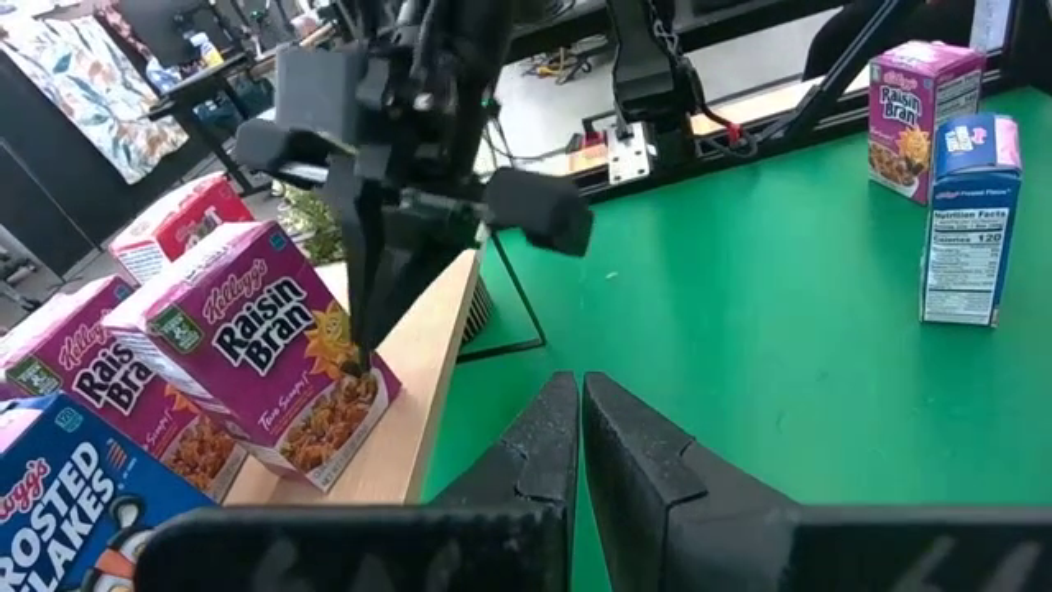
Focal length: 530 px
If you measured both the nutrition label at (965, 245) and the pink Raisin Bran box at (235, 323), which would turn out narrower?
The nutrition label

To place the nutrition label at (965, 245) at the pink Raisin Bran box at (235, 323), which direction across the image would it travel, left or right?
Left

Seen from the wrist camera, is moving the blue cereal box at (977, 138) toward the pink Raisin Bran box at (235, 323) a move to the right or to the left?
Left

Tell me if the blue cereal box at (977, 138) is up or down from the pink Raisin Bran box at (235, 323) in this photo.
Up

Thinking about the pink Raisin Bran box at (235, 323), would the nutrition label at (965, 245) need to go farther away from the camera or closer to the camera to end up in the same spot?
Closer

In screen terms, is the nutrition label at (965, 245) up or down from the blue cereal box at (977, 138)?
Down

